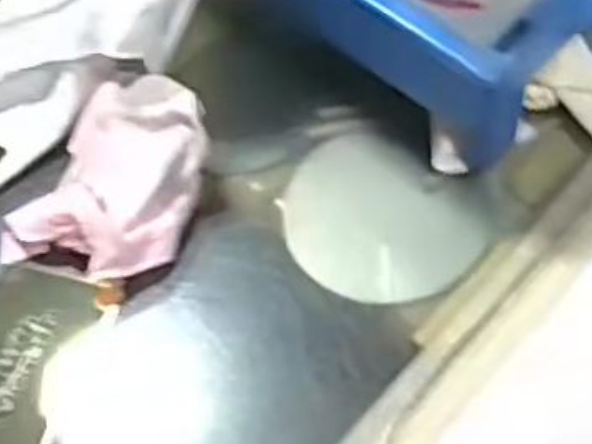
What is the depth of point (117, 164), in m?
0.41
